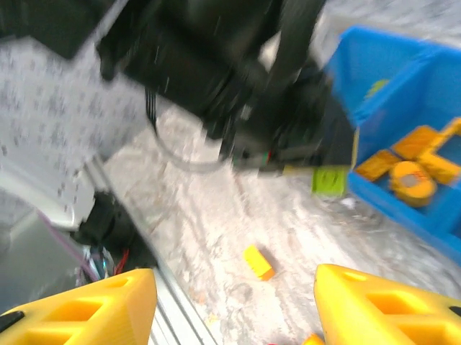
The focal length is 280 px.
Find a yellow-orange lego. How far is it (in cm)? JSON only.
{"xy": [256, 261], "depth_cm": 41.4}
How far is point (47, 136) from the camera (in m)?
0.67
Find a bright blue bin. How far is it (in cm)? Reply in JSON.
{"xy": [421, 95], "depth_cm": 45.1}
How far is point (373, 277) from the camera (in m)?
0.08
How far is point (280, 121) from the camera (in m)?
0.18
